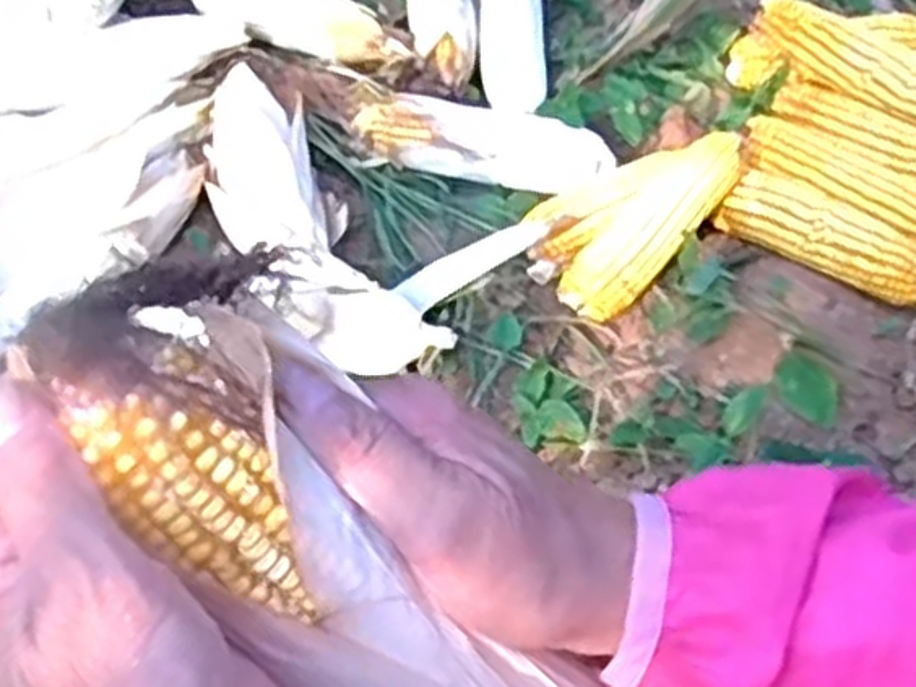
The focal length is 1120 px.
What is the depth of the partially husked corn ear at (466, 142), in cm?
89.4
